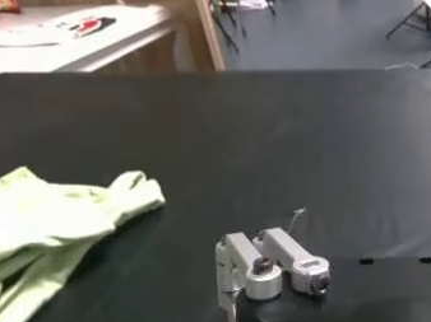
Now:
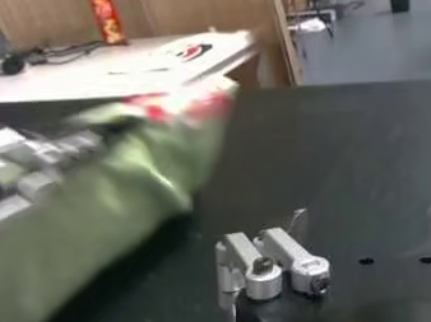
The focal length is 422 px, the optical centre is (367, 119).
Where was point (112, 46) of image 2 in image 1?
[0, 13]
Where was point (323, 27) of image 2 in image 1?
[265, 5]
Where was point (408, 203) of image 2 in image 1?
[272, 212]
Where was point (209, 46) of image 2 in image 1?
[112, 20]
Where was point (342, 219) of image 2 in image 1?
[193, 231]
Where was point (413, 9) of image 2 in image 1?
out of view
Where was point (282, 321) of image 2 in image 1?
on the gripper
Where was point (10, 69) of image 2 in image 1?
out of view
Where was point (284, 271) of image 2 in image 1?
on the gripper
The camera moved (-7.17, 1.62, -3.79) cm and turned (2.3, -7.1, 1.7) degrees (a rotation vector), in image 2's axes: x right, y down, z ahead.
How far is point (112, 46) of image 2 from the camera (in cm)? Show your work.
In image 1: (0, 13)
Lens distortion: too large to triangulate
Estimated depth ≈ 138.1 cm
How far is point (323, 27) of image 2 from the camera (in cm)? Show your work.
In image 1: (265, 5)
Lens distortion: small
With the camera's turn undone = (265, 5) rotated by (-2.3, 7.1, -1.7) degrees = (317, 28)
Parallax in x = 317 - 323 = -6 px, too small to triangulate
Estimated depth ≈ 499.8 cm
